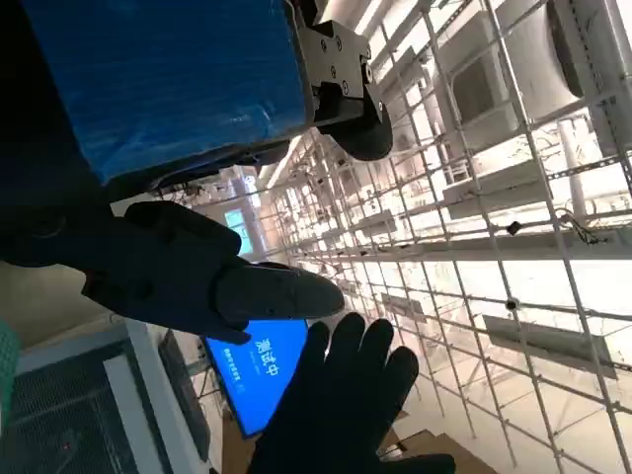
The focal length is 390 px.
Input: Tell me how far into the scene the spot at (255,378) sits, measured from the camera.
A) 1232 mm
B) 218 mm
C) 692 mm
D) 389 mm
Output: A)
Input: Tell me how far into the scene the spot at (63,412) sits, measured from the camera.
A) 629 mm
B) 1032 mm
C) 383 mm
Output: B)
Input: Tell me how far into the scene the spot at (183,458) sits, measured from the camera.
A) 1820 mm
B) 1003 mm
Output: B)
Input: Tell me how far into the scene the spot at (41,453) sits, measured from the camera.
A) 1022 mm
B) 1824 mm
Output: A)
